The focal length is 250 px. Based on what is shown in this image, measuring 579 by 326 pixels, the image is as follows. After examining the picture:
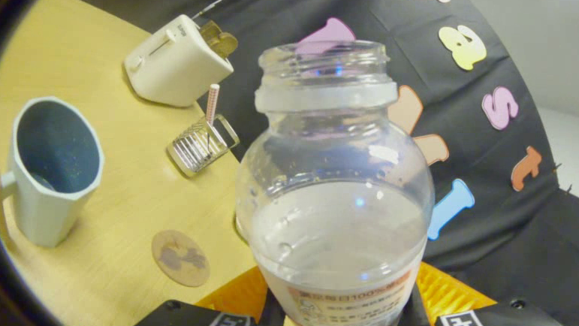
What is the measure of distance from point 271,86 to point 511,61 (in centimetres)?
143.4

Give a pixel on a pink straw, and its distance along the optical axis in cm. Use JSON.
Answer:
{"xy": [212, 103], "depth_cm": 34.7}

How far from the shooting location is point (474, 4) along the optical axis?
765mm

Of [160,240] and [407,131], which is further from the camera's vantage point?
[407,131]

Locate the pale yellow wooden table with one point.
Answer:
(110, 181)

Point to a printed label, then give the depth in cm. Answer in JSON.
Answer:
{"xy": [351, 304], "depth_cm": 6.8}

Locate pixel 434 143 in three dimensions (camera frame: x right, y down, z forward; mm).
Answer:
(529, -83, 793)

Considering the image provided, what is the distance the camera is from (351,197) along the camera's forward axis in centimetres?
6.5

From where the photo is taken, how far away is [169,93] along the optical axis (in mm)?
439

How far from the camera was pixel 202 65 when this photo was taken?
1.379ft

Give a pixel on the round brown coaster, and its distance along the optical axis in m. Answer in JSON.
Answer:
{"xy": [180, 257], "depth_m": 0.257}

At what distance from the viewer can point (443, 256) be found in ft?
2.474

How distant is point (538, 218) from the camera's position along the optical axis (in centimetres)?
63.4

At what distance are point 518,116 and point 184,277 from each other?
1.380 metres

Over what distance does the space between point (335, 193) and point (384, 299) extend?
0.161 feet

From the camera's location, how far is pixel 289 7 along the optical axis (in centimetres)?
78.7

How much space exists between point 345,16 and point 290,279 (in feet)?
3.385

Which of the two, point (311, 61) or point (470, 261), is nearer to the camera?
point (311, 61)

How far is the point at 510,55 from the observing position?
781 millimetres

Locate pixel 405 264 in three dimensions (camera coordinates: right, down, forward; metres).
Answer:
(0.035, 0.038, 0.065)

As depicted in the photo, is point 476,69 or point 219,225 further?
point 476,69
